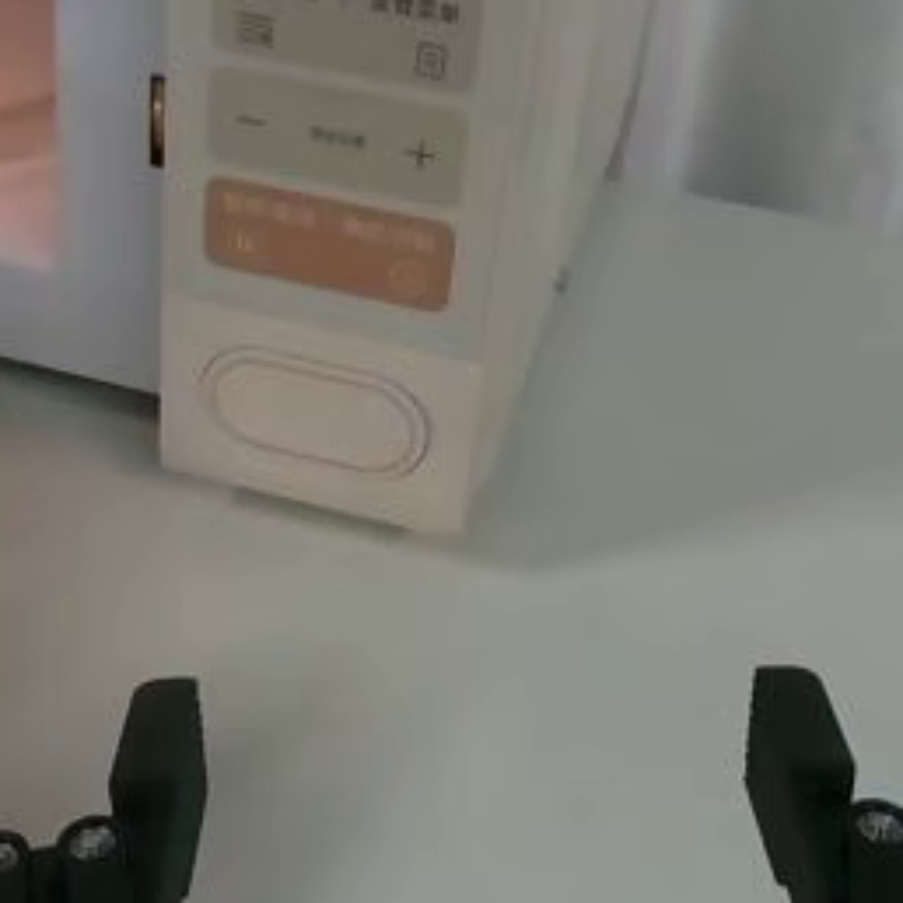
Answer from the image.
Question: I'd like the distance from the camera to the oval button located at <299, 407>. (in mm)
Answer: 338 millimeters

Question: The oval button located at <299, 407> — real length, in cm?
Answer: 5.8 centimeters

